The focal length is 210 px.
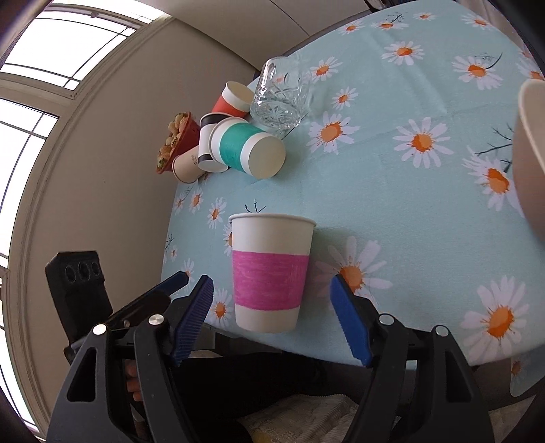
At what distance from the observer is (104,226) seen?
580mm

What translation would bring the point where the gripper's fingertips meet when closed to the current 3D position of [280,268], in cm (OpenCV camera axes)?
(0.6, -0.6, 2.0)

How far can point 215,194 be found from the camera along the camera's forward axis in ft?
1.183

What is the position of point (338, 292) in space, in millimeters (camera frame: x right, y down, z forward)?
(37, 36, 105)

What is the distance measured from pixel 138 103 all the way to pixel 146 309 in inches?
38.79

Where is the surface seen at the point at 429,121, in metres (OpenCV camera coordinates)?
(0.143, -0.094, 0.129)

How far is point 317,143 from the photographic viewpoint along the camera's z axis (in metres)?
0.221

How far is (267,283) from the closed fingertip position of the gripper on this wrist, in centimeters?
2.0

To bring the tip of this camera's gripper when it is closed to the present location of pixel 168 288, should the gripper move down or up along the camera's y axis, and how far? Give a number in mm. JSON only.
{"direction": "down", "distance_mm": 39}

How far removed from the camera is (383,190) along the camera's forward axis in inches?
6.11

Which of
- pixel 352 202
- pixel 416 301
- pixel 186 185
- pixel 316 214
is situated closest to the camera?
pixel 416 301

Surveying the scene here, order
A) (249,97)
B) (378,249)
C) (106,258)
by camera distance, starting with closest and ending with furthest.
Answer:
(378,249)
(249,97)
(106,258)

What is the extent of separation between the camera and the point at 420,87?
0.445 feet

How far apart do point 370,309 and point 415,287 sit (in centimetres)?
6.8

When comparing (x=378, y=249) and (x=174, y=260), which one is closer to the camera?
(x=378, y=249)

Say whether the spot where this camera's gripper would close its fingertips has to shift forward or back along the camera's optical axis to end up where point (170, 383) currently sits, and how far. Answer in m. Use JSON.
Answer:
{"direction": "back", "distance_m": 0.084}

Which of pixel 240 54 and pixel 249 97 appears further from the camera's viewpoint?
pixel 240 54

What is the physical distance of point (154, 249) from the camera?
0.725 meters

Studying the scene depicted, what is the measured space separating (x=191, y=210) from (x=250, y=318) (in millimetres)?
330

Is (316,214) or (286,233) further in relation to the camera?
(316,214)

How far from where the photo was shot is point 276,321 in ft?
0.493

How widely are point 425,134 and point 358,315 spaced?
0.162 metres

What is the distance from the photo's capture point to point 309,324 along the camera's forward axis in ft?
0.563

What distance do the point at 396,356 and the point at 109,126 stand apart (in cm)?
99.9

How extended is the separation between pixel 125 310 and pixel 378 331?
0.163 metres

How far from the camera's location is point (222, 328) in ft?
0.837

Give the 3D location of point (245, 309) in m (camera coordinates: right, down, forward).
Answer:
(-0.019, 0.064, 0.154)
